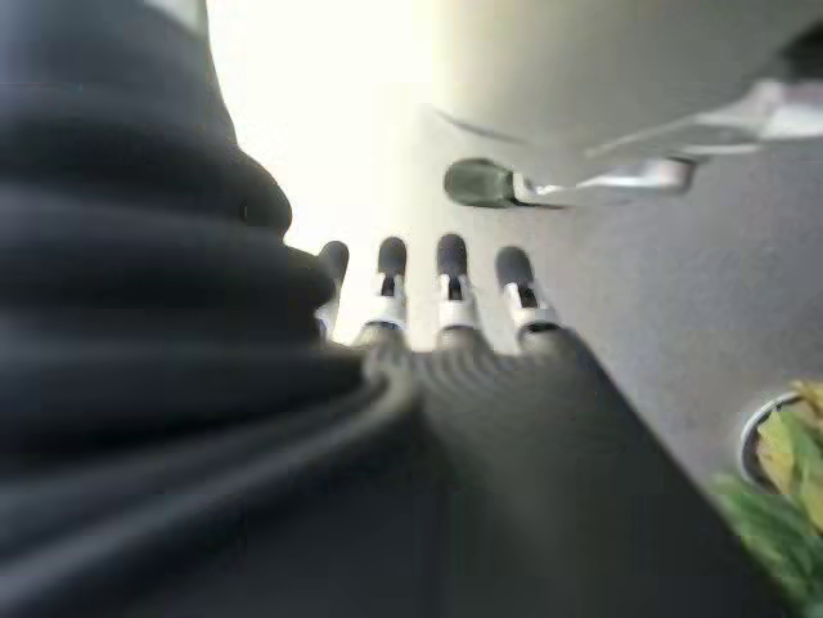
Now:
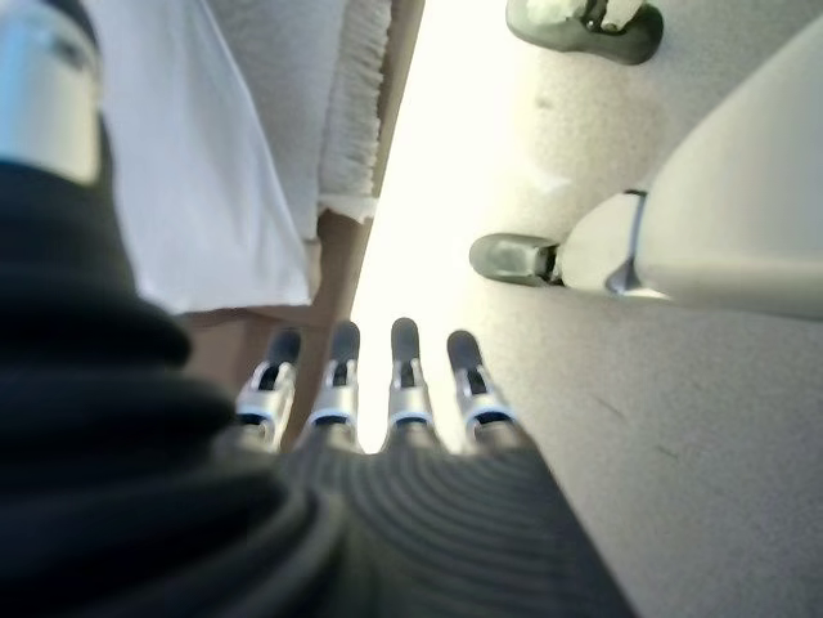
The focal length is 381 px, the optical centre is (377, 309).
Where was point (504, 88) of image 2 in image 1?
[272, 107]
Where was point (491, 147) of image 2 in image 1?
[281, 157]
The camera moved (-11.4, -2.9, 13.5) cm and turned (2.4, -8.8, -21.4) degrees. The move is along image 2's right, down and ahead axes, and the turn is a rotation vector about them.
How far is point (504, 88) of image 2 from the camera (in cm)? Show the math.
Match in image 1: (272, 107)
Lens distortion: small
With the camera's turn undone = (272, 107) rotated by (-2.4, 8.8, 21.4) degrees = (407, 117)
Disparity in x = 407 - 504 = -97 px
Pixels from centre = 407 - 377 = 30 px
Depth = (focal length × move right - pixels from centre × move ahead) / disparity = (381 × (-11.4) - 30 × 13.5) / (-97) = (-4343.4 - 405) / (-97) = -4748.4 / (-97) = 49.0 cm
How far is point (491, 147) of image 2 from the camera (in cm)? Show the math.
Match in image 1: (281, 157)
Lens distortion: small
With the camera's turn undone = (281, 157) rotated by (-2.4, 8.8, 21.4) degrees = (398, 164)
Disparity in x = 398 - 491 = -93 px
Pixels from centre = 398 - 377 = 21 px
Depth = (focal length × move right - pixels from centre × move ahead) / disparity = (381 × (-11.4) - 21 × 13.5) / (-93) = (-4343.4 - 283.5) / (-93) = -4626.9 / (-93) = 49.8 cm
